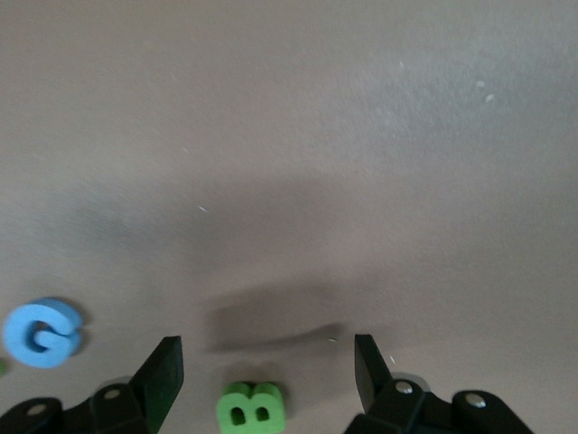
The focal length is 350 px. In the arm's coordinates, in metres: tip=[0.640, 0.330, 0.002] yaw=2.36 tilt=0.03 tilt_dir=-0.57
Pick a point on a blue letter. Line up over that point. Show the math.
Blue letter: pixel (40, 334)
Spot straight below the gripper: (268, 341)
Error right in the image: about -0.105 m
Error up in the image: about 0.009 m
Image right, in the arm's axes = (cos(yaw), sin(yaw)) = (cos(2.36), sin(2.36)) = (-0.710, 0.704)
Image up, in the arm's axes = (-sin(yaw), cos(yaw)) = (-0.704, -0.710)
Move = error right * image right + error up * image up = -0.105 * (-0.710, 0.704) + 0.009 * (-0.704, -0.710) = (0.068, -0.080) m
Goal = tip + move = (0.640, 0.330) + (0.068, -0.080) = (0.708, 0.250) m
Length of the move = sqrt(0.068^2 + (-0.080)^2) = 0.105 m
Already lined up (within 0.02 m)? 0.105 >= 0.02, so no
